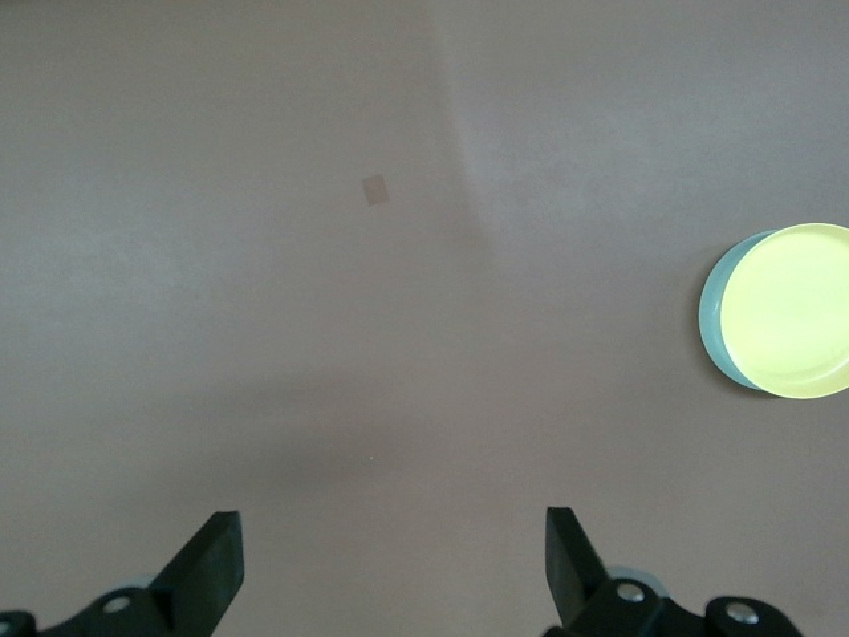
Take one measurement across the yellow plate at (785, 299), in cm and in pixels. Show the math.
Real size ≈ 17.8 cm
Edge pixels: (784, 228), (784, 396)
Apparent size = 396 − 228 = 168 px
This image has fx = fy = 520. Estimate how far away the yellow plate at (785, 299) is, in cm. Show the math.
Distance from the camera = focal length × real size ÷ apparent size = 520 × 17.8 ÷ 168 = 55.1 cm
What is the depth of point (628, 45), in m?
0.54
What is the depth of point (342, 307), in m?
0.58
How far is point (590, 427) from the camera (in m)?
0.59
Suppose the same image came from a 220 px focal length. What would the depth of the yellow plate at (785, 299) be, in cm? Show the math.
Distance from the camera = focal length × real size ÷ apparent size = 220 × 17.8 ÷ 168 = 23.3 cm
